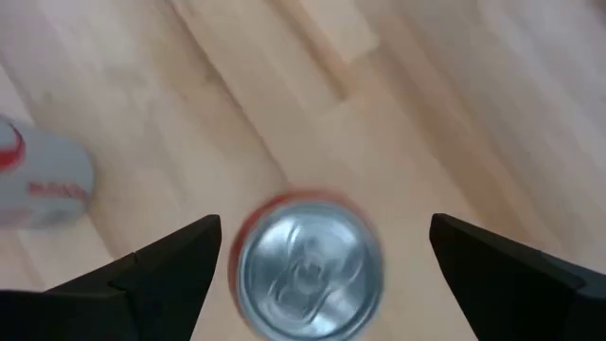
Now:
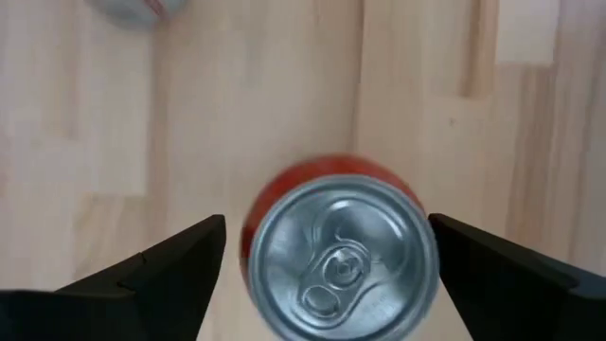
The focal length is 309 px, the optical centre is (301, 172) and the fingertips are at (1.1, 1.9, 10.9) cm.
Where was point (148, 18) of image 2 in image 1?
[75, 208]
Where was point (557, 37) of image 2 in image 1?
[368, 22]
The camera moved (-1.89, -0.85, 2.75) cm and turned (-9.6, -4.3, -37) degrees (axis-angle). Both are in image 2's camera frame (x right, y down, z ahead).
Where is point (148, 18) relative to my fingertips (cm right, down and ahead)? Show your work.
Same point in image 1: (75, 208)
Lens distortion: small
Without the rotation = (75, 208) rotated by (9.6, 4.3, 37) degrees = (140, 25)
Disparity in x = 140 − 148 = -8 px, too small to triangulate
Estimated depth ≈ 18.6 cm
Right of the camera ≈ -9.3 cm
Down from the camera ≈ -9.4 cm
Offset = (right, down, depth) − fingertips = (-9.3, -9.4, 18.6) − (1.1, 1.9, 10.9) = (-10.4, -11.3, 7.7) cm
Between the fingers? no
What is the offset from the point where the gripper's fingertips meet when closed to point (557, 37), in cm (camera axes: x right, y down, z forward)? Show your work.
Same point in image 1: (368, 22)
Lens distortion: small
Without the rotation = (368, 22) rotated by (9.6, 4.3, 37) degrees = (502, 40)
Disparity in x = 502 − 557 = -55 px
Pixels from centre = 502 − 301 = 201 px
Depth = (focal length × move right − pixels from centre × move ahead) / disparity = (309 × (-1.89) − 201 × 2.75) / (-55) = (-584.01 − 552.75) / (-55) = -1136.76 / (-55) = 20.7 cm
Right of the camera ≈ 17.4 cm
Down from the camera ≈ -9.2 cm
Offset = (right, down, depth) − fingertips = (17.4, -9.2, 20.7) − (1.1, 1.9, 10.9) = (16.3, -11.1, 9.8) cm
Between the fingers? no
